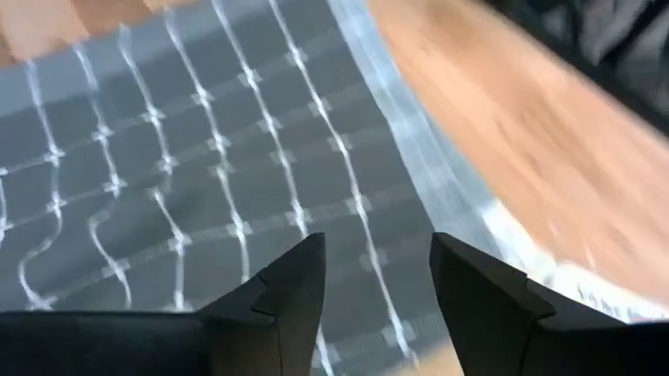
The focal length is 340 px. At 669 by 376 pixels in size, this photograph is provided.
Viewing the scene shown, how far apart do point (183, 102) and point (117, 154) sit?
49 millimetres

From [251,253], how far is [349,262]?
1.98 inches

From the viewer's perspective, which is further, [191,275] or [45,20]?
[45,20]

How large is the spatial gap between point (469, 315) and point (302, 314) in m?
0.038

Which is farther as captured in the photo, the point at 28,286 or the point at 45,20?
the point at 45,20

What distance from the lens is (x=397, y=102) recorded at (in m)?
0.204

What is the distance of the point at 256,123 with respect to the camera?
0.665 ft

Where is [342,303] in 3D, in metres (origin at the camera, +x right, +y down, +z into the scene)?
(0.002, 0.053, 0.162)

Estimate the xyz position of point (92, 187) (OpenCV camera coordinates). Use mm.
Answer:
(-137, -3, 187)

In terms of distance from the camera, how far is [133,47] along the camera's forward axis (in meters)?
0.230

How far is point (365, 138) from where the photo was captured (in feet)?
0.642

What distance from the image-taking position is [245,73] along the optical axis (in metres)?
0.218

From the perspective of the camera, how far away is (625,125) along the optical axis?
195mm

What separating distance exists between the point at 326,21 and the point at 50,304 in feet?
0.754

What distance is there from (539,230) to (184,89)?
8.77 inches

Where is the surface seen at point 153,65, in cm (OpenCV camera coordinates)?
(-12.2, -8.5, 22.3)

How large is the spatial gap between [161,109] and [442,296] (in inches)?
7.80

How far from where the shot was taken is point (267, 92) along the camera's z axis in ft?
0.693

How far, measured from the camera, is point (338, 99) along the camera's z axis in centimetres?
20.7

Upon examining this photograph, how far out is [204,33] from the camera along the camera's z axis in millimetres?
233
